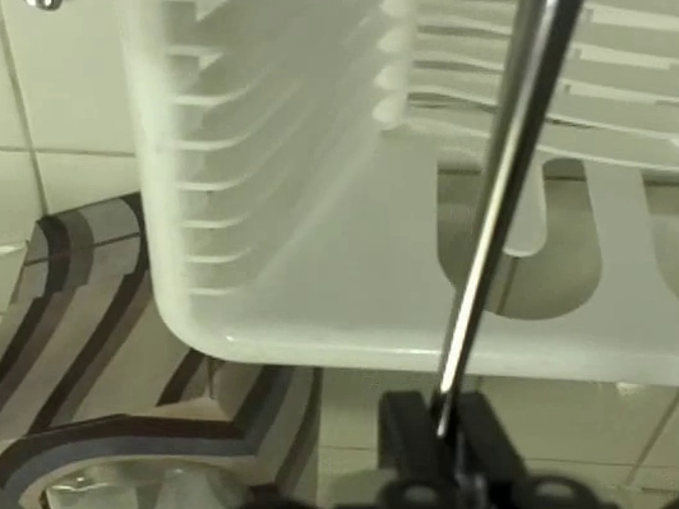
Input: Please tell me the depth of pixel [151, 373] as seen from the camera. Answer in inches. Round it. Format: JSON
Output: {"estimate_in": 14}
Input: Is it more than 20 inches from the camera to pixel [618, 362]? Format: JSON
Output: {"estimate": false}
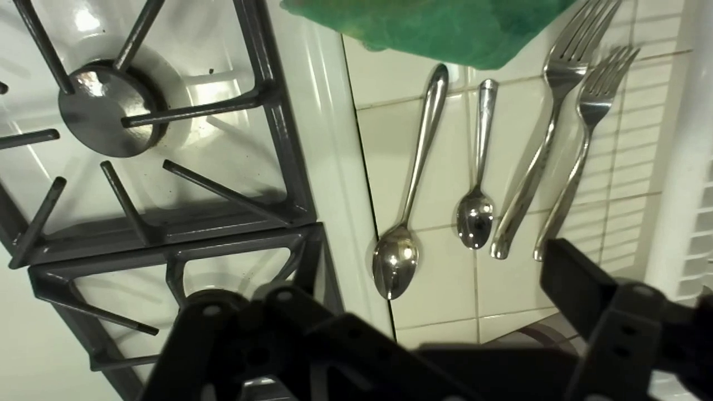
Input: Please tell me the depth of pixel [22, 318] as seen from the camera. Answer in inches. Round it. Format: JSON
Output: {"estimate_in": 16}
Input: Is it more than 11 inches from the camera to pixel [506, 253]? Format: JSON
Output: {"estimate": true}
